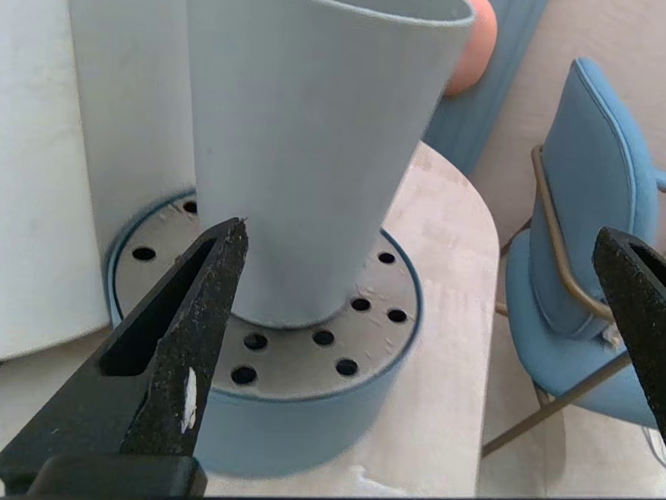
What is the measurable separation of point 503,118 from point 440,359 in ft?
3.396

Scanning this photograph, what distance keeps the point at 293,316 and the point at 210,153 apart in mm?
68

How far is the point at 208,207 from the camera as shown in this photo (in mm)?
167

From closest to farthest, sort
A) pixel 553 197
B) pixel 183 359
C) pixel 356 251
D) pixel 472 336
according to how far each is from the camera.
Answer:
1. pixel 183 359
2. pixel 356 251
3. pixel 472 336
4. pixel 553 197

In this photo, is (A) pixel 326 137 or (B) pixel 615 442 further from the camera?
(B) pixel 615 442

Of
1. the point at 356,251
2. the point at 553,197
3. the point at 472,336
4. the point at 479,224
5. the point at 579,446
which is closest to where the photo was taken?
the point at 356,251

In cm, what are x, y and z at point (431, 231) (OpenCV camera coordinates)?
(7.2, -1.4, 34.5)

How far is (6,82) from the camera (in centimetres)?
13.9

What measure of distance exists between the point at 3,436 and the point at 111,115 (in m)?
0.127

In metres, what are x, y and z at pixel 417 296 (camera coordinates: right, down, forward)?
(0.039, 0.021, 0.213)

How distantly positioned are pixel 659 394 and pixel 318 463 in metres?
0.141

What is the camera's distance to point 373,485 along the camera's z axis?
19.4cm

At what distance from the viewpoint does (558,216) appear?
2.740 feet

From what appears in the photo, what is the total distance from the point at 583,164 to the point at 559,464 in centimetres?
76.2

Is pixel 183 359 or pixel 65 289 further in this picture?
pixel 65 289

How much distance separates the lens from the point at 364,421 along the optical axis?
0.198 m

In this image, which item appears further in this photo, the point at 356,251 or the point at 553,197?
the point at 553,197

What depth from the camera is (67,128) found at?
0.508 ft

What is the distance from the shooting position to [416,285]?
218 mm

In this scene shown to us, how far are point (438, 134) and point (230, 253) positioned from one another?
1.123 metres

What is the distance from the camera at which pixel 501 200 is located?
126.1 centimetres

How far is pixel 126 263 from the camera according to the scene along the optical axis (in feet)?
0.635

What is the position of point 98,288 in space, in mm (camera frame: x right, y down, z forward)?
(-92, 15, 199)
